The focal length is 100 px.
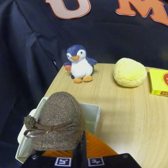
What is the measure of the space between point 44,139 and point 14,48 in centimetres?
87.9

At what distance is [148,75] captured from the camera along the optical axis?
47.2 cm

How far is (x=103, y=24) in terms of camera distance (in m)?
0.495

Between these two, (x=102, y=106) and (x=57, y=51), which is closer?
(x=102, y=106)

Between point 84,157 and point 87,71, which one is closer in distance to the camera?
point 84,157

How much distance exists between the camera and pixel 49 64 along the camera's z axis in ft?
3.040

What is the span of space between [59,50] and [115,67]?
64.8 cm

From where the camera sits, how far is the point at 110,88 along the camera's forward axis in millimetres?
475

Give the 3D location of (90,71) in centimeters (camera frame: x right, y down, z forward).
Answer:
(3.3, -8.1, 52.4)

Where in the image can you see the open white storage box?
[92, 116]

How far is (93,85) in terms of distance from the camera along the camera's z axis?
0.519 metres

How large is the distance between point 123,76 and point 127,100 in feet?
0.407

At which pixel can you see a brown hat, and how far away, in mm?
[58,121], 119 mm

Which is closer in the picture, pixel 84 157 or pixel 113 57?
pixel 84 157

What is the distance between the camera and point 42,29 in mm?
681

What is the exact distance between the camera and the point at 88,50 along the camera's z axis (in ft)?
2.398

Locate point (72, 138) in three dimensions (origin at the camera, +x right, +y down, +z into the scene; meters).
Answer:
(-0.013, 0.072, 0.096)

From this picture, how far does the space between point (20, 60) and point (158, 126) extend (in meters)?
1.081

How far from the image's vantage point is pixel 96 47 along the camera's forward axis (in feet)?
2.198
